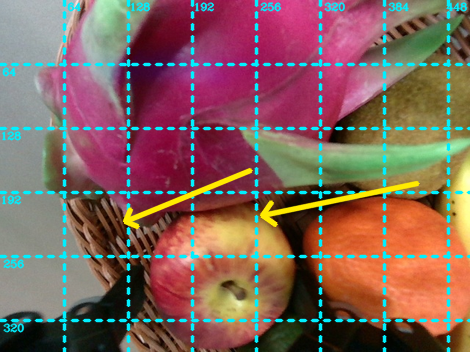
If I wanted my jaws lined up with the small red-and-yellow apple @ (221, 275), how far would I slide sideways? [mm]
right by 4 mm

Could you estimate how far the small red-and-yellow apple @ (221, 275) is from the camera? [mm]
117 mm

